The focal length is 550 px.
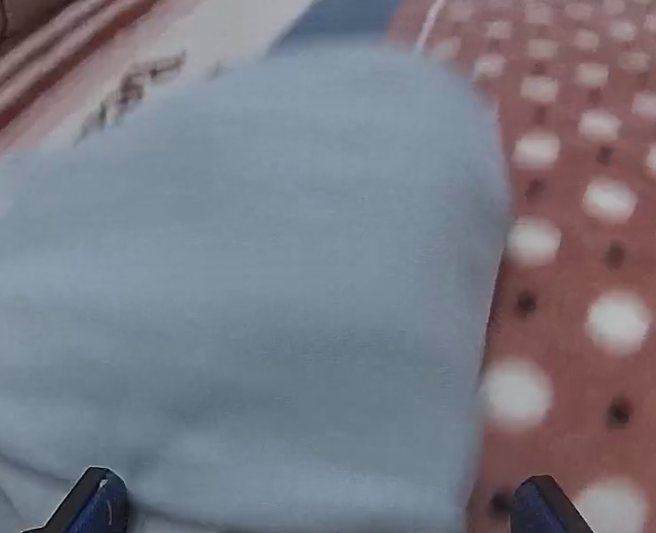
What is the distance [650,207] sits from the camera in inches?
7.21

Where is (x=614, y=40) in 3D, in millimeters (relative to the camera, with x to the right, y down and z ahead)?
(186, -152, 303)

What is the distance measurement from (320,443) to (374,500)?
17 mm

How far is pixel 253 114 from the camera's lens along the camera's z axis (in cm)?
16.6

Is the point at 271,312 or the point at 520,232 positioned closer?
the point at 271,312

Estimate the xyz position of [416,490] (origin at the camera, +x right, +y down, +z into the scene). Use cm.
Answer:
(1.8, 4.4, 10.1)

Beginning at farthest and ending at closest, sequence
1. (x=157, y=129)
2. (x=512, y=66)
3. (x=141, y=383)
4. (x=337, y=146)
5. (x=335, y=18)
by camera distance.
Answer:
(x=335, y=18)
(x=512, y=66)
(x=157, y=129)
(x=337, y=146)
(x=141, y=383)

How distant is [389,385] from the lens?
4.42 inches

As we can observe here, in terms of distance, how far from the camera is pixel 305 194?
0.141 m

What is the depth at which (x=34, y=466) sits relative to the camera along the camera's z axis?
0.391 ft

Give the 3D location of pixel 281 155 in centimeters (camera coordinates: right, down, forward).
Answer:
(-1.3, -3.1, 15.2)

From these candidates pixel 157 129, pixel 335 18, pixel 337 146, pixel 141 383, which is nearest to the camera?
pixel 141 383

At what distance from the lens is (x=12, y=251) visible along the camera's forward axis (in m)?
0.166

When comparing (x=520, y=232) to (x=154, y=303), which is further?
(x=520, y=232)

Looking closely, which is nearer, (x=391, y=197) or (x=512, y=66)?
(x=391, y=197)

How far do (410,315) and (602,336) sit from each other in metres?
0.071

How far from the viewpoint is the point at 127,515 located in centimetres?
10.6

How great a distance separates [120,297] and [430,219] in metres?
0.079

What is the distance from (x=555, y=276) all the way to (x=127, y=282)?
0.425 feet

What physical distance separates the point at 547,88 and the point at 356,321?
20.9cm

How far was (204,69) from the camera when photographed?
36.8 centimetres

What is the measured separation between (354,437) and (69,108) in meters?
0.384

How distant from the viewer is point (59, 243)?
159 millimetres
